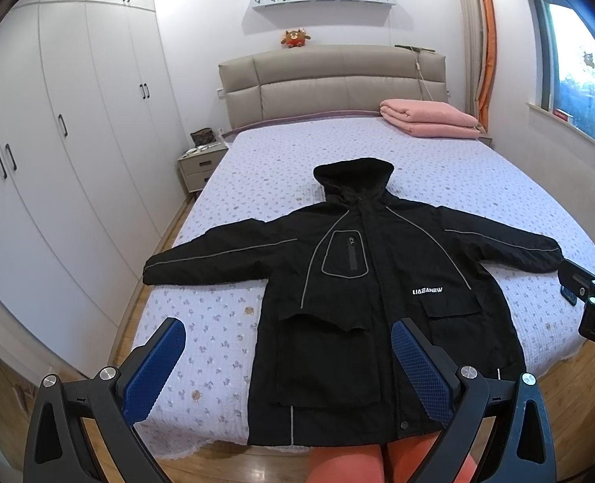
Query: So how far is the nightstand located at [200, 166] from point [210, 408]? Roughly is fine.
Result: 74 inches
Query: Tell me which of the black hooded jacket located at [371, 295] and the nightstand located at [200, 166] sits nearer to the lens.
Result: the black hooded jacket
Query: What's the distance to point [481, 367] from the camera position? Roughly is fine.
Result: 12 inches
Query: What depth would a depth sensor at the camera report for point [210, 408]? Roughly is fine.
Result: 13 inches
Query: Please report the distance between the lens and point [212, 205]. Roughly is fine.
Result: 32 inches
